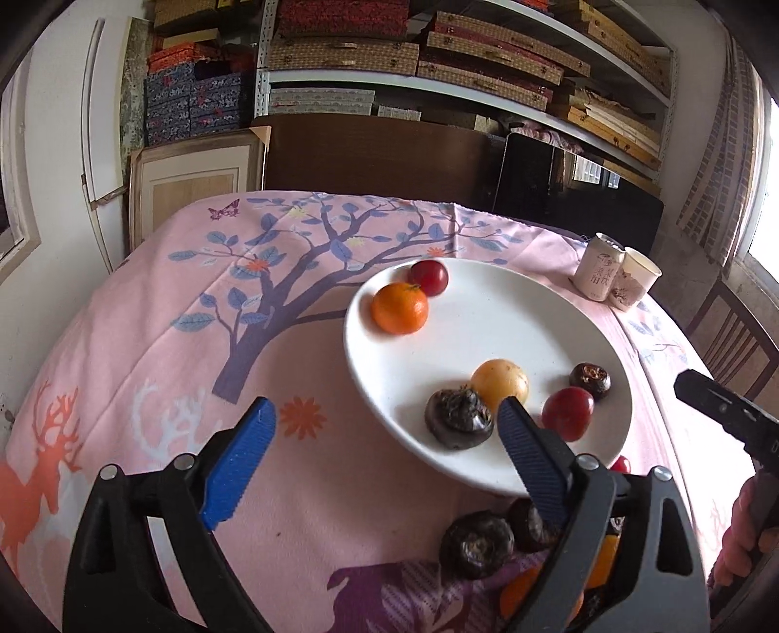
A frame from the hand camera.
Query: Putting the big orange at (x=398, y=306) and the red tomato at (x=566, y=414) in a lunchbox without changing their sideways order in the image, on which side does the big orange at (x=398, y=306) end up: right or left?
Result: left
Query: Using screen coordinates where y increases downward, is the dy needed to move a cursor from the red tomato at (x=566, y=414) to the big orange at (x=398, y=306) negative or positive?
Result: negative
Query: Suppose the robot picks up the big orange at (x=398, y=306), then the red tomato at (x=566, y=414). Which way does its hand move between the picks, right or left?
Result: right
